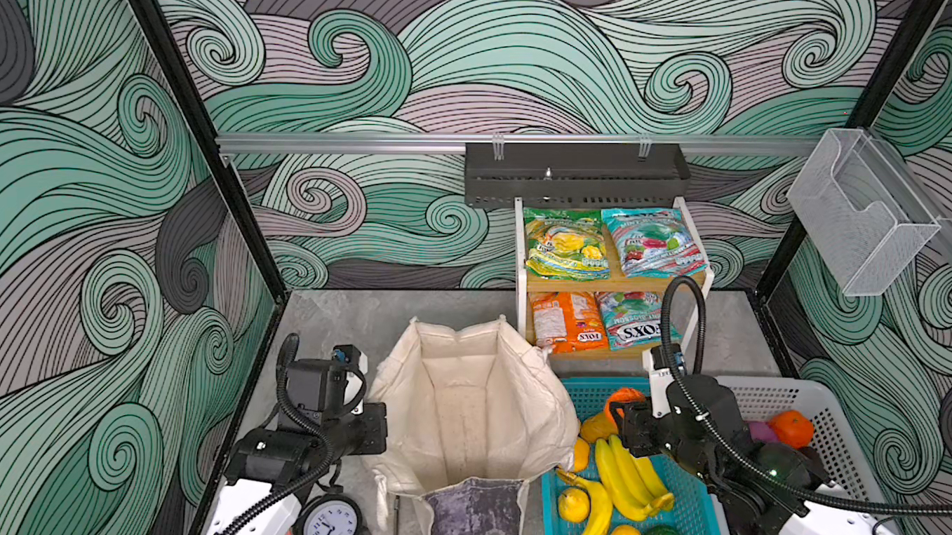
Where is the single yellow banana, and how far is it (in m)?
(600, 512), 0.832 m
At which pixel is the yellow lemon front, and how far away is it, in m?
(574, 505), 0.845 m
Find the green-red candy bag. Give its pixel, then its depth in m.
(649, 242), 0.789 m
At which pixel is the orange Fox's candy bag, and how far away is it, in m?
(567, 322), 0.925 m
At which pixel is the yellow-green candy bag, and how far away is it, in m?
(561, 245), 0.787 m
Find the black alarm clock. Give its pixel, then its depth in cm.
(330, 528), 84.4 cm
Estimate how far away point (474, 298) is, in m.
1.24
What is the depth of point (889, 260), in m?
0.81
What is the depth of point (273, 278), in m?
1.21
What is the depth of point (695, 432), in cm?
55.8
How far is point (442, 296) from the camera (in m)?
1.24
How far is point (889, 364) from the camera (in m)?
0.89
